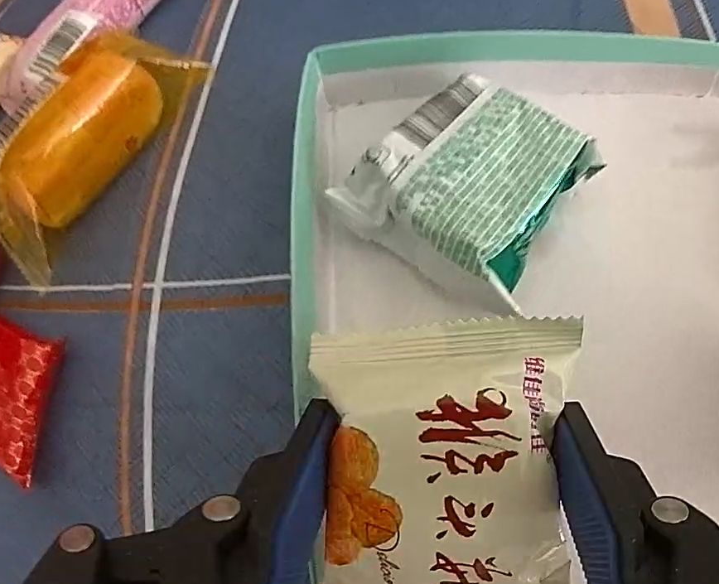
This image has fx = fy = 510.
Operator: In terms of depth, which comes first from the camera: the spot at pixel (212, 177) or the spot at pixel (149, 565)?
Robot: The spot at pixel (149, 565) is the nearer one.
Operator: How far into the scene is the spot at pixel (465, 24), counting from the camera?
Robot: Depth: 193 mm.
Operator: what is distance of the spot at pixel (496, 222) to the camera
Robot: Depth: 132 mm.
Operator: How much farther away does the spot at pixel (82, 311) sit than the spot at pixel (480, 212)?
Robot: By about 45 mm.
Operator: How far back from the lens is the spot at pixel (291, 99)?
Robot: Depth: 192 mm.
Operator: Say how far the spot at pixel (212, 177) is from the spot at pixel (82, 311).
Robot: Approximately 73 mm.
